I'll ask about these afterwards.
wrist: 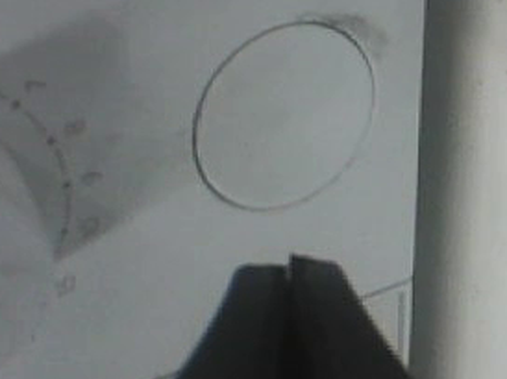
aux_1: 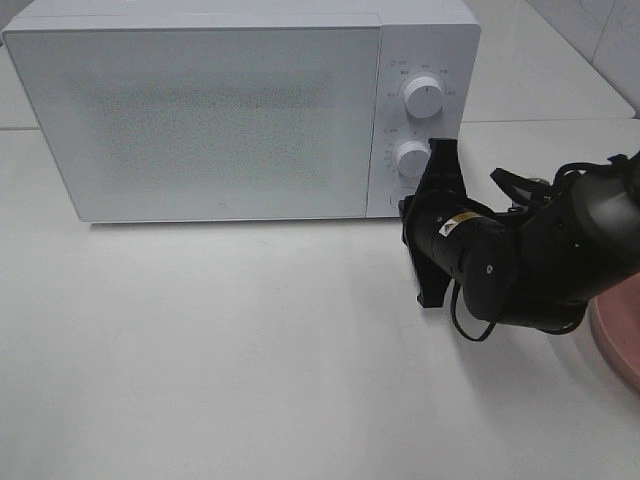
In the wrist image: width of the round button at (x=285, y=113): 3.6 cm
